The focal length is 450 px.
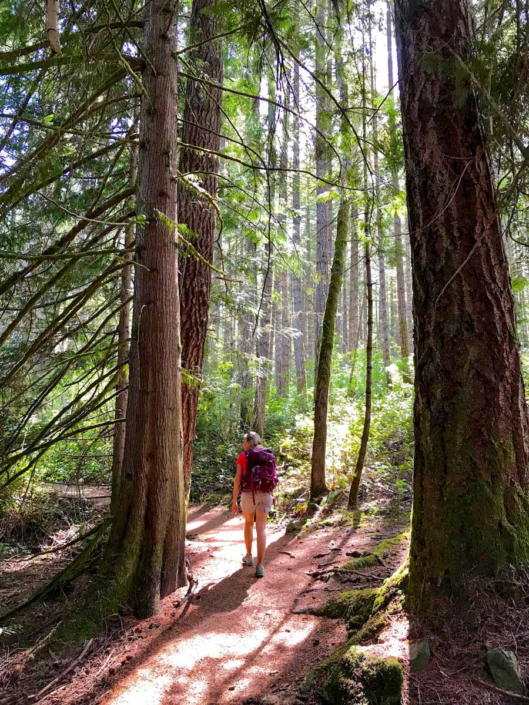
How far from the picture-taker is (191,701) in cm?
315

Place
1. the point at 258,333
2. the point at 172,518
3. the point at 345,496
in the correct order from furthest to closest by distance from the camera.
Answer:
the point at 258,333 > the point at 345,496 > the point at 172,518

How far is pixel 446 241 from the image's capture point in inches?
117

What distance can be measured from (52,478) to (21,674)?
6459 mm

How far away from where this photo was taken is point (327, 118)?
5180 millimetres

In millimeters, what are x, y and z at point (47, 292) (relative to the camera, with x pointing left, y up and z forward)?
(2697, 743, 5547)

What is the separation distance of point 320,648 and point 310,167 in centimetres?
648

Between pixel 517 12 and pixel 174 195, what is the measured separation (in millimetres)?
3467

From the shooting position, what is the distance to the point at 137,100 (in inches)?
242

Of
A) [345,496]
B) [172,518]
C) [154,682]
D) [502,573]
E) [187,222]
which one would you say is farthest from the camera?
[345,496]

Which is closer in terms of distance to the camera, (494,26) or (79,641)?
(494,26)

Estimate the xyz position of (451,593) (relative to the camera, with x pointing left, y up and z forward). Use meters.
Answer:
(-1.14, -1.47, 2.71)

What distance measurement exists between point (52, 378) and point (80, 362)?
1.53 ft

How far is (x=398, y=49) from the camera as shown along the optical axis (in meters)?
3.34

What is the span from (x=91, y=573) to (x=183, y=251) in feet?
13.2

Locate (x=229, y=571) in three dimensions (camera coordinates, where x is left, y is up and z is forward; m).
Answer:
(0.45, -2.82, 5.73)

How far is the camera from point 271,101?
12.5 ft

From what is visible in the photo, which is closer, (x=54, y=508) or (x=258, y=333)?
(x=54, y=508)

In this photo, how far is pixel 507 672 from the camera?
228 centimetres

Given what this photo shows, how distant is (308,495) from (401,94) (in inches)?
284

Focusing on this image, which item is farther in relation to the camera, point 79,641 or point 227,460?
point 227,460

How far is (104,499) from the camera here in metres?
9.80

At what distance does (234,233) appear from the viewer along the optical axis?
59.2ft
